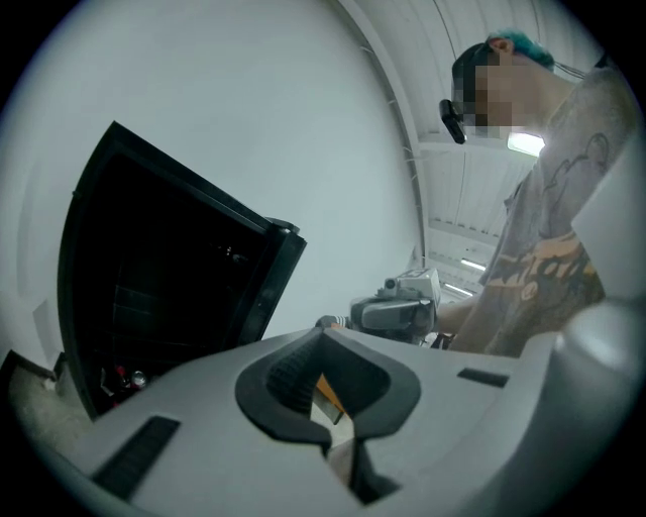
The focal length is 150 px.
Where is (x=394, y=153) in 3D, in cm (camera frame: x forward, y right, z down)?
(134.7, 75.6, -108.5)

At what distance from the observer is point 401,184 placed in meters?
1.570

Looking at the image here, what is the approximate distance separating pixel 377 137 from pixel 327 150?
67.7 centimetres

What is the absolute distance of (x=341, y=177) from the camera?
0.936m

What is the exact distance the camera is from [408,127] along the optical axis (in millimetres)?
1187

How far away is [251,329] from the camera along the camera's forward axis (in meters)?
0.303

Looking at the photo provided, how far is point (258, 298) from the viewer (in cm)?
29.7

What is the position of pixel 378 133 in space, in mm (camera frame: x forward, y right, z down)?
(1106, 497, -1102)

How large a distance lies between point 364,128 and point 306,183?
777mm

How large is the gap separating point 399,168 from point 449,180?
0.766 meters

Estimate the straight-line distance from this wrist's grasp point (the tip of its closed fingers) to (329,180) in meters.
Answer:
0.929

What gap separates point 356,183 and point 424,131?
1.191 metres

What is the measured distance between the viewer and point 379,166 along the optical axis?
1.200m

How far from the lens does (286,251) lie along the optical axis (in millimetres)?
308

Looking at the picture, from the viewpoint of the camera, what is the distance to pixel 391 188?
141.4 centimetres

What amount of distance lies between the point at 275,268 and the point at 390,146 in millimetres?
1683

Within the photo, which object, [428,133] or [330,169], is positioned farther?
[428,133]

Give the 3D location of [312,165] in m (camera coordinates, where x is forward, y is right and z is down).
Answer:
(0.780, -0.057, -0.514)

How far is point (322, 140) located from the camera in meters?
0.772

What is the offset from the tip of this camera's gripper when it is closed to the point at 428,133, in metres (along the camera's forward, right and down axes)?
(1.078, 1.142, -1.389)

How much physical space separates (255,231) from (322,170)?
2.369 ft
